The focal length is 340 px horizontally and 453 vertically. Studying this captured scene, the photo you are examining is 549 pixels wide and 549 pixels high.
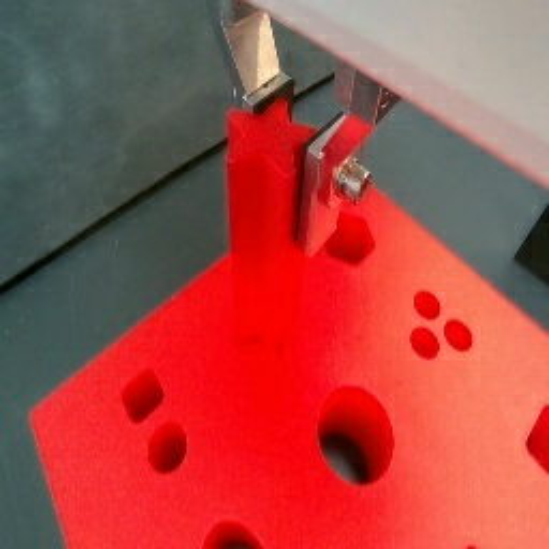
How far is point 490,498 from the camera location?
0.473 ft

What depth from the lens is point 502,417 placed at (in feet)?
0.533

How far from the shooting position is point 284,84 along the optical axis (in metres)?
0.131

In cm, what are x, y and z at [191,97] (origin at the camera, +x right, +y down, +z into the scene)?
(-7.4, -13.2, 32.7)

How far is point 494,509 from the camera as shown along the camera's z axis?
0.142m

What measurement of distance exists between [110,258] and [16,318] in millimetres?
73

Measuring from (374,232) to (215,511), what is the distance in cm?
15.4

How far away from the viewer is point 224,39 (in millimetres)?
117

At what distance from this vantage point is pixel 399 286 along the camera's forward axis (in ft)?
0.657

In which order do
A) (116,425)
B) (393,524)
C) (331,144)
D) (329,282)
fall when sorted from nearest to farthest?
(331,144) → (393,524) → (116,425) → (329,282)

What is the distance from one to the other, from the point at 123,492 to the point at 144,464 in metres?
0.012

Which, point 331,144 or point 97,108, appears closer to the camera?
point 331,144

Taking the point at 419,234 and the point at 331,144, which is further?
the point at 419,234

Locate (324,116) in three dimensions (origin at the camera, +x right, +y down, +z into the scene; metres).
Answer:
(0.063, -0.133, 0.372)

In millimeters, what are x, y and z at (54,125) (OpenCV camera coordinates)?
(-175, -93, 272)

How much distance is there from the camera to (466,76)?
0.062m

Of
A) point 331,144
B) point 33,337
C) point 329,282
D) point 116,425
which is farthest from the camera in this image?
point 33,337

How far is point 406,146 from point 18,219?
359 mm

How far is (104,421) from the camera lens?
0.529 ft

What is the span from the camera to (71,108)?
0.909ft

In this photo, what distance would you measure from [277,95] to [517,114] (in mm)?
87

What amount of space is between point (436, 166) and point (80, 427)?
0.339 metres

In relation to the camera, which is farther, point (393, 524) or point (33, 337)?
point (33, 337)
